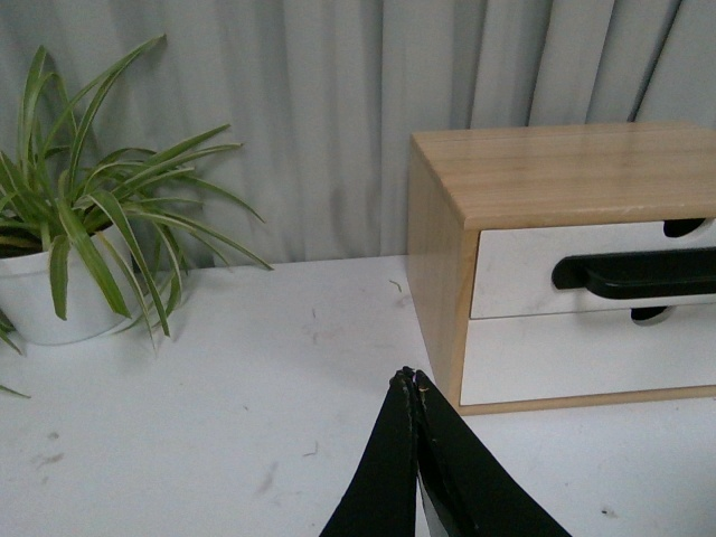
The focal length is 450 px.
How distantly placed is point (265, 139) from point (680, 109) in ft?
1.766

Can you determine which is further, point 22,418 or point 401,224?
point 401,224

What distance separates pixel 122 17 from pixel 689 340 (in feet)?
2.178

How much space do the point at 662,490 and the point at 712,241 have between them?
199 millimetres

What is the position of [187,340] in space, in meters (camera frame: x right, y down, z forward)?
(-0.203, 0.078, 0.530)

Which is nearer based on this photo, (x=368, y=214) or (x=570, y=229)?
(x=570, y=229)

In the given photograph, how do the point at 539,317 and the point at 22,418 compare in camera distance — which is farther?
the point at 22,418

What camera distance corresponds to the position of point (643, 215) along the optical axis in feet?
1.046

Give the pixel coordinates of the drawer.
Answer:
(515, 270)

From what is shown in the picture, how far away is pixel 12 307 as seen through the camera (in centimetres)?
48.6

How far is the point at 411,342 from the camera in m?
0.516

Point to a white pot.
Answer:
(45, 295)

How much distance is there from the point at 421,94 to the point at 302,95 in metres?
0.146

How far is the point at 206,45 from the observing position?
0.509 metres

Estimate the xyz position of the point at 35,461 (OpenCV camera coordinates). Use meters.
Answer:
(-0.285, 0.165, 0.391)

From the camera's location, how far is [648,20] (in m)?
0.526

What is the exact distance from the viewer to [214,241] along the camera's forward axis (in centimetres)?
64.3

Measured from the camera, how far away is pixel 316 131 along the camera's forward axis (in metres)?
0.573

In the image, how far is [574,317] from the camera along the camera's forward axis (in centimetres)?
36.3
